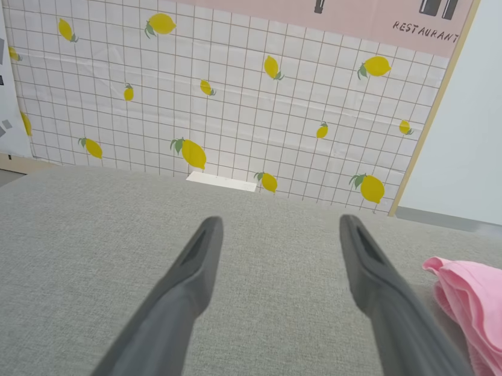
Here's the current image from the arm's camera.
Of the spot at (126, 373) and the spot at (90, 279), the spot at (90, 279) is lower.
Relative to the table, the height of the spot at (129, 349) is 141 mm.
